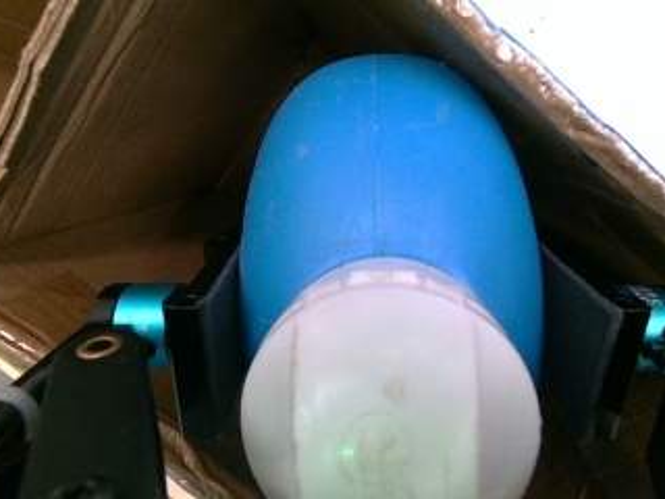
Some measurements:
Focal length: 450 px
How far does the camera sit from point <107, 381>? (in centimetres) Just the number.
6.2
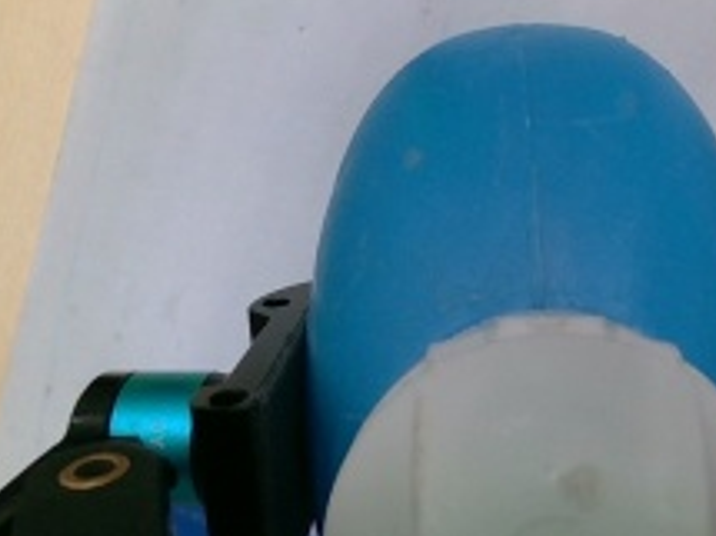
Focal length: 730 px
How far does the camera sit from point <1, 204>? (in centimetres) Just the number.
48.8
